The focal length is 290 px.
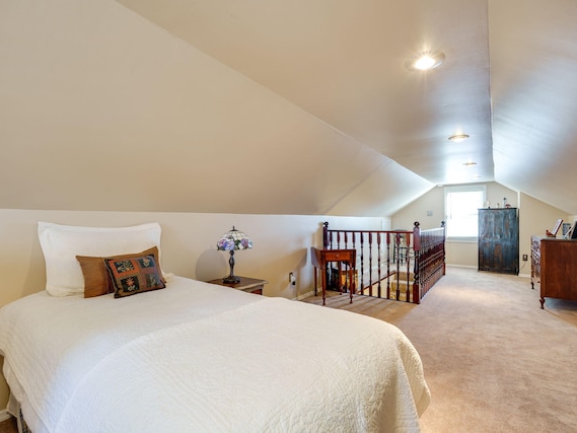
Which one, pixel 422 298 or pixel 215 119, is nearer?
pixel 215 119

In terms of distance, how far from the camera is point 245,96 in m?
2.06

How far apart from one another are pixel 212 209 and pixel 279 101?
1.38 metres

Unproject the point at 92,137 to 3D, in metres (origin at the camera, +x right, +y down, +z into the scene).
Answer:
(-1.20, -0.49, 1.80)

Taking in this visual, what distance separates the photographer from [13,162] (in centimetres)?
172

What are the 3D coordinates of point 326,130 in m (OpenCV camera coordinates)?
(0.38, -0.86, 2.84)

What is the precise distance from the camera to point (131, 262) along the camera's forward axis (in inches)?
77.0

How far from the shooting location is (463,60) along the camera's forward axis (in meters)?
1.60

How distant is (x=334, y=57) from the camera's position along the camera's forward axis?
1.60 meters

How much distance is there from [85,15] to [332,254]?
3418 millimetres

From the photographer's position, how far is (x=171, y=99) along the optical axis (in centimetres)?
183

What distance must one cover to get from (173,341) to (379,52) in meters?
1.72

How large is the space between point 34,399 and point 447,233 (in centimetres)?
775

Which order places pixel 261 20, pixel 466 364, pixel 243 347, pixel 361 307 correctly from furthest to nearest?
1. pixel 361 307
2. pixel 466 364
3. pixel 261 20
4. pixel 243 347

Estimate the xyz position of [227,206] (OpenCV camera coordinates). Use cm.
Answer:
(-66, -11, 315)

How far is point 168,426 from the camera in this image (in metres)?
0.72

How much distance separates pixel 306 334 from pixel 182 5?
59.5 inches

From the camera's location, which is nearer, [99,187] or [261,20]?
[261,20]

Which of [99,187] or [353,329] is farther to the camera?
[99,187]

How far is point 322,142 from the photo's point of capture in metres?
3.00

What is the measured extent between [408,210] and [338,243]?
3.95 metres

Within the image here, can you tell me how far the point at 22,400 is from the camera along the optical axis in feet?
4.27

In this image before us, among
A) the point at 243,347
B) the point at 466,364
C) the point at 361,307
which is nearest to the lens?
the point at 243,347
